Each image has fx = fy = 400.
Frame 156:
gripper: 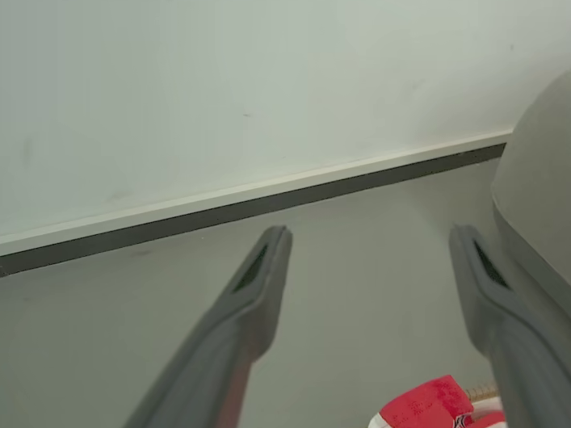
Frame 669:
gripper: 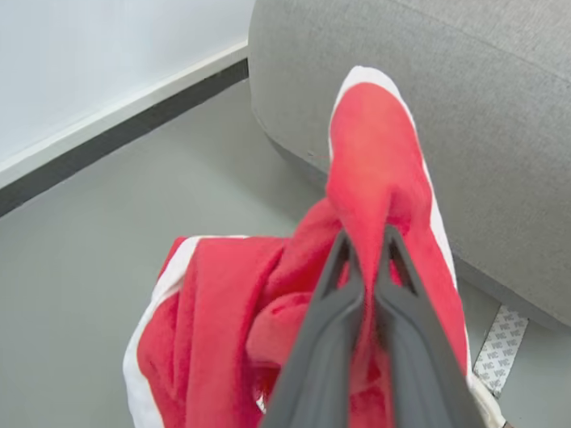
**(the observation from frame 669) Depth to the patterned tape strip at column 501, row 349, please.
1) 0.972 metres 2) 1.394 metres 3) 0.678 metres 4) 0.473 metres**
4)

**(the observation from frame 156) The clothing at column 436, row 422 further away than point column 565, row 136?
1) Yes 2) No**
2)

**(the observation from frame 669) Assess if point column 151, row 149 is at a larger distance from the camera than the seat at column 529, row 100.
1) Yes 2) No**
1)

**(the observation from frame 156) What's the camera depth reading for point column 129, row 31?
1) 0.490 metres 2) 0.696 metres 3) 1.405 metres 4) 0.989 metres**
1)

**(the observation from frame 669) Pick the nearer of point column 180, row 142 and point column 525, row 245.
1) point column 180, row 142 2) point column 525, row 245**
2)

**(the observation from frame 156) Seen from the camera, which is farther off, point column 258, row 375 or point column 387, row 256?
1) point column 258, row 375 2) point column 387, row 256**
2)

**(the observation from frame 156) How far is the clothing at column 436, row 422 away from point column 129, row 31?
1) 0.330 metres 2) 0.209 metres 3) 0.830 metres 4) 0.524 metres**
4)

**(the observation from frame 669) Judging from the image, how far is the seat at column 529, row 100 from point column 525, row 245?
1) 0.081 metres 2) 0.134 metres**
2)

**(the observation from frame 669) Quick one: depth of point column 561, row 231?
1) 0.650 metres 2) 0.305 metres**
2)

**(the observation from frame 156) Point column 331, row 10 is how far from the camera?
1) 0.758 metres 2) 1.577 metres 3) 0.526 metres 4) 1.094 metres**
3)

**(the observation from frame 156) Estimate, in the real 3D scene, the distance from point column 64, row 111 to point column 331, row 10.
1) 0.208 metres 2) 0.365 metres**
2)

